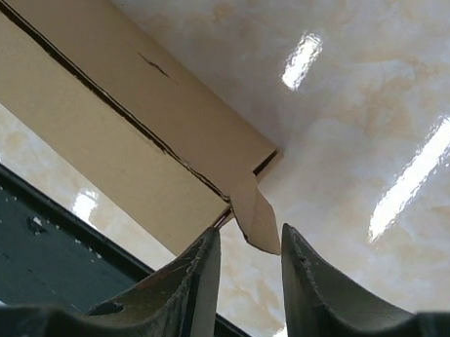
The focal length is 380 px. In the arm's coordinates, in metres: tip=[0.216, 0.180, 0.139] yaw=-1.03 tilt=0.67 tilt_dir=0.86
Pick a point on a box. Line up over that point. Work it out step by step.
Box: pixel (36, 37)
Going straight down, the gripper lands at: (298, 167)
Gap right in the image ≈ -0.115 m
Gap up in the image ≈ 0.078 m
Image right, in the arm's axes = (cos(yaw), sin(yaw)) = (cos(-1.03), sin(-1.03)) = (0.515, -0.857)
Image up, in the arm's axes = (-sin(yaw), cos(yaw)) = (0.857, 0.515)
Move = gap right × image right + gap up × image up = -0.115 × (0.515, -0.857) + 0.078 × (0.857, 0.515) = (0.008, 0.139) m
Goal = tip + move = (0.216, 0.180) + (0.008, 0.139) = (0.224, 0.319) m
Distance to move = √(0.008² + 0.139²) = 0.139 m
Lined up already (within 0.02 m)? 0.139 ≥ 0.02, so no
